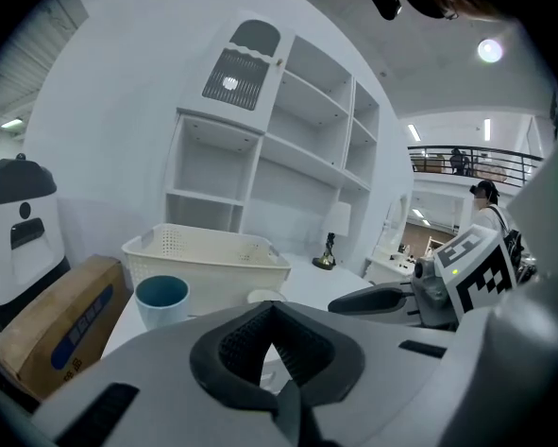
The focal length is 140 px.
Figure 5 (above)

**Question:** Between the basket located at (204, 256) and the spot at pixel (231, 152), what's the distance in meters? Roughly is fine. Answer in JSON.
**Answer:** {"value_m": 0.50}

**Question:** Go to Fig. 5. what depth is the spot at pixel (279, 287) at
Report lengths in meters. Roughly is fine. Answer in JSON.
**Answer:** {"value_m": 0.31}

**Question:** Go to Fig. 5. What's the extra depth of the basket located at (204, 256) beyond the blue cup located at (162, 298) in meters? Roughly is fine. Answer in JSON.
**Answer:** {"value_m": 0.27}

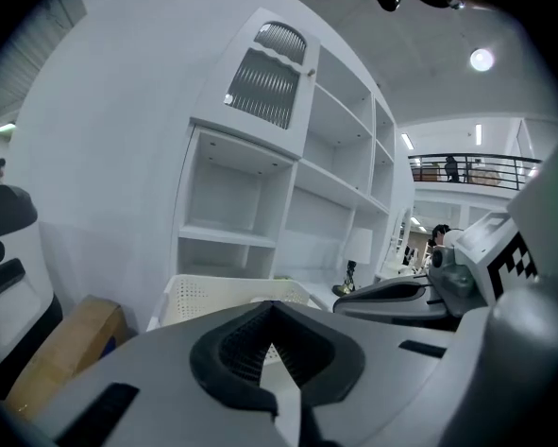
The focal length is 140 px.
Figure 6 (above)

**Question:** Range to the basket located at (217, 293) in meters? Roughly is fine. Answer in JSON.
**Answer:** {"value_m": 0.33}

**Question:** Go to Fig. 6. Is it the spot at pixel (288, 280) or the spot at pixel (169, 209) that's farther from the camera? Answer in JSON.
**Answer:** {"value": "spot at pixel (288, 280)"}

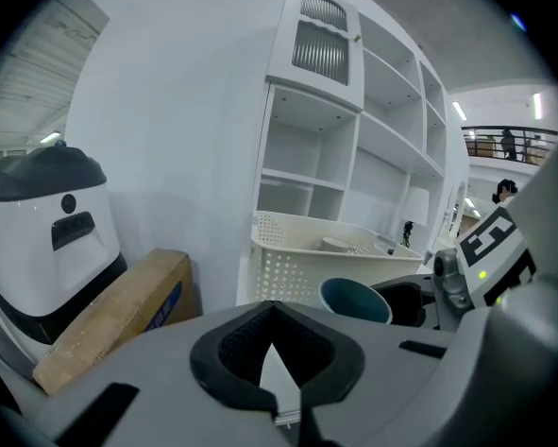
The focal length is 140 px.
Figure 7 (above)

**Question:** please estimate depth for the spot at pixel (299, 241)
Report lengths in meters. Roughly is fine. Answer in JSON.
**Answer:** {"value_m": 0.43}

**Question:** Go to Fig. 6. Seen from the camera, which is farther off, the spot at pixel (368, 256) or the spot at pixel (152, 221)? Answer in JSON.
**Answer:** {"value": "spot at pixel (368, 256)"}

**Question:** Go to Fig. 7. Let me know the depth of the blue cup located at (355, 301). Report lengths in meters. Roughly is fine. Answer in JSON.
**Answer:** {"value_m": 0.15}

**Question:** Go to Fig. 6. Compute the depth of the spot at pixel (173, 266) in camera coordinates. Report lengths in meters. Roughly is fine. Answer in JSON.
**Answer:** {"value_m": 0.28}

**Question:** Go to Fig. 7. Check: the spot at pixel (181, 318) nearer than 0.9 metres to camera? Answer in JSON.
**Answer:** {"value": true}

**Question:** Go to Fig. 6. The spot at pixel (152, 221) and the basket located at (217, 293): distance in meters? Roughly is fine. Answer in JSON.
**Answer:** {"value_m": 0.24}

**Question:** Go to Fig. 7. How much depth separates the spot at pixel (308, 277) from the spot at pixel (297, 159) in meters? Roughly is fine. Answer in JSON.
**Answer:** {"value_m": 0.41}

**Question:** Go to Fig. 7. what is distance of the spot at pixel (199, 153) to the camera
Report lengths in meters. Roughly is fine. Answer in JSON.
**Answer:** {"value_m": 0.52}

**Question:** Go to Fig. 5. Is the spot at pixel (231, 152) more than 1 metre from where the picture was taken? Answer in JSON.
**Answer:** {"value": false}

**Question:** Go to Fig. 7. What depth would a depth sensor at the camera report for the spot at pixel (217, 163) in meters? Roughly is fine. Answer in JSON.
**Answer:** {"value_m": 0.55}

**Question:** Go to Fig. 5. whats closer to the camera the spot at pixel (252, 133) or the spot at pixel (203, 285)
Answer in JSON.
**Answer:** {"value": "spot at pixel (203, 285)"}

